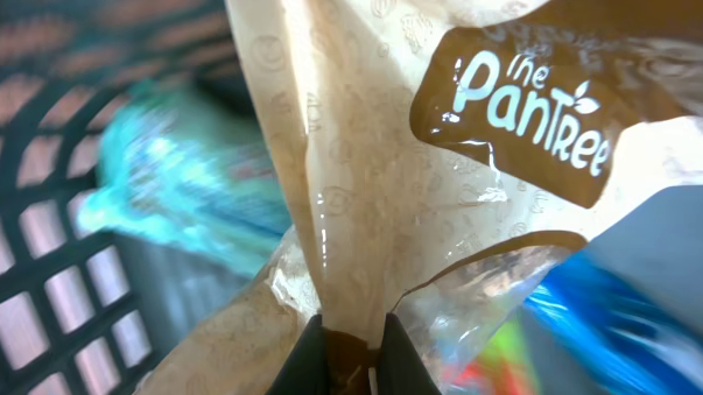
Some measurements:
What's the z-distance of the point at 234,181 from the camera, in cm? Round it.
17cm
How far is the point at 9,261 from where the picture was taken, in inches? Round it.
6in
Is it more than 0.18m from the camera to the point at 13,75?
no
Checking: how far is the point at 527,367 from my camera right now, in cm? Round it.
22cm
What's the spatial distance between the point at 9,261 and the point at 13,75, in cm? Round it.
8cm
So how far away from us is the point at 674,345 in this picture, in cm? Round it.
20cm
